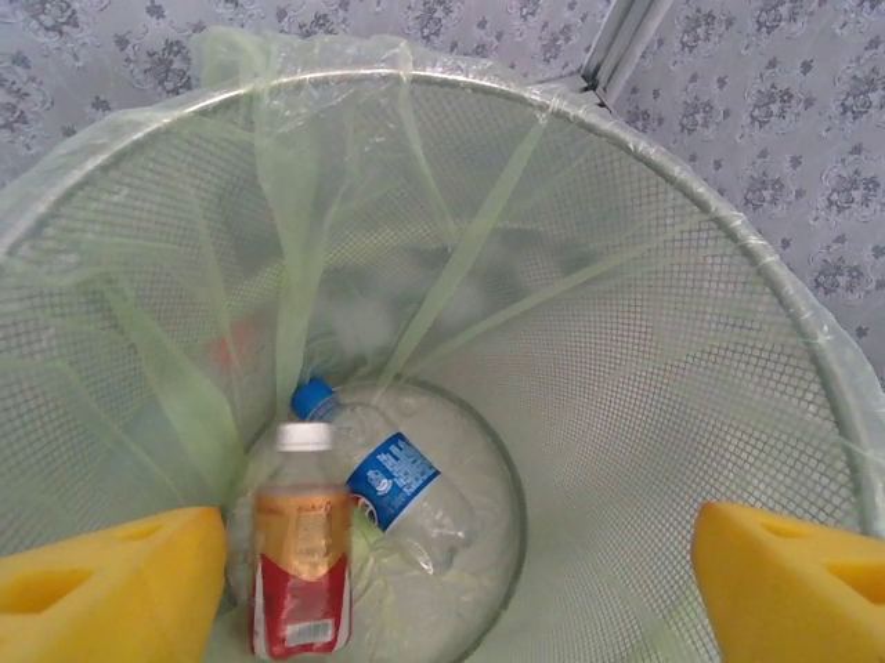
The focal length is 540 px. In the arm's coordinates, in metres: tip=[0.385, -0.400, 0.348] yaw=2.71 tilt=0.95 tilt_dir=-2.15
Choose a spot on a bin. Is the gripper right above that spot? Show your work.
Bin: at (649, 206)
Spot straight below the gripper: (359, 599)
Error right in the image ~ 0.087 m
Error up in the image ~ 0.131 m
Image right, in the arm's axes = (cos(yaw), sin(yaw)) = (cos(2.71), sin(2.71)) = (-0.908, 0.418)
Image up, in the arm's axes = (-sin(yaw), cos(yaw)) = (-0.418, -0.908)
Move = error right * image right + error up * image up = 0.087 * (-0.908, 0.418) + 0.131 * (-0.418, -0.908) = (-0.134, -0.083) m
Target = tip + move = (0.385, -0.400) + (-0.134, -0.083) = (0.251, -0.483) m
Distance to move = sqrt((-0.134)**2 + (-0.083)**2) = 0.158 m
Lined up (within 0.02 m)? 0.158 >= 0.02, so no
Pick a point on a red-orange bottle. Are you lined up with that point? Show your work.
Red-orange bottle: at (302, 567)
Spot straight below the gripper: (359, 599)
Error right in the image ~ -0.037 m
Error up in the image ~ 0.013 m
Image right, in the arm's axes = (cos(yaw), sin(yaw)) = (cos(2.71), sin(2.71)) = (-0.908, 0.418)
Image up, in the arm's axes = (-sin(yaw), cos(yaw)) = (-0.418, -0.908)
Move = error right * image right + error up * image up = -0.037 * (-0.908, 0.418) + 0.013 * (-0.418, -0.908) = (0.028, -0.027) m
Target = tip + move = (0.385, -0.400) + (0.028, -0.027) = (0.413, -0.427) m
Distance to move = sqrt(0.028**2 + (-0.027)**2) = 0.039 m
Lined up (within 0.02 m)? 0.039 >= 0.02, so no
